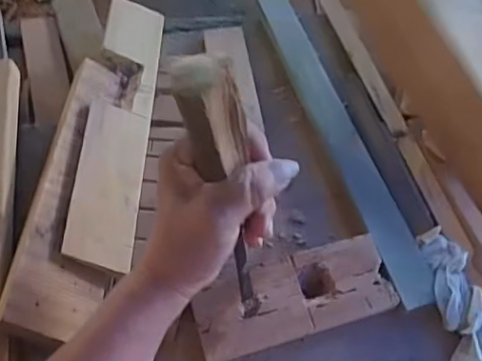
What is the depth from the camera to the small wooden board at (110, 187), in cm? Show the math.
Edges: (122, 108), (93, 266)
Physical size across the line of sight ≈ 12.9 cm
Size in pixels = √((122 - 93)² + (266 - 108)²) = 161 px
Focal length ≈ 540 px
Depth = focal length × physical size / size in pixels = 540 × 12.9 / 161 = 43.3 cm
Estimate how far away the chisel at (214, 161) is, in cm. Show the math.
Edges: (181, 57), (258, 311)
Physical size across the line of sight ≈ 17.1 cm
Size in pixels = √((258 - 181)² + (311 - 57)²) = 265 px
Depth = focal length × physical size / size in pixels = 540 × 17.1 / 265 = 34.8 cm
